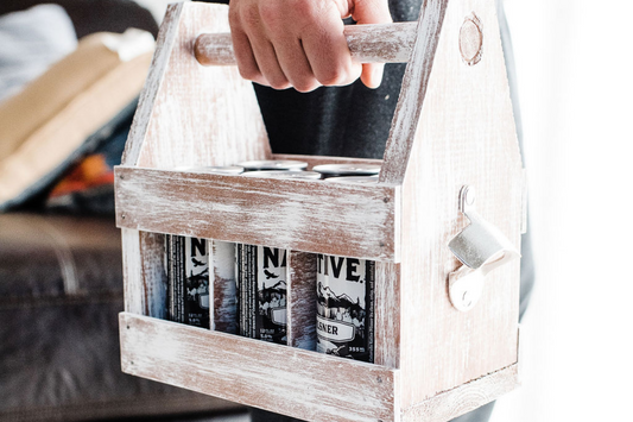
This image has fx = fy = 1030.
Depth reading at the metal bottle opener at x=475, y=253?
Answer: 722 mm
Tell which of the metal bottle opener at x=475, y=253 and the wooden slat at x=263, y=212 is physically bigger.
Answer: the wooden slat
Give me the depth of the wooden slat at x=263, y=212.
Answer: 767 mm
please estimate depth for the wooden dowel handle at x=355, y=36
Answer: 774 mm
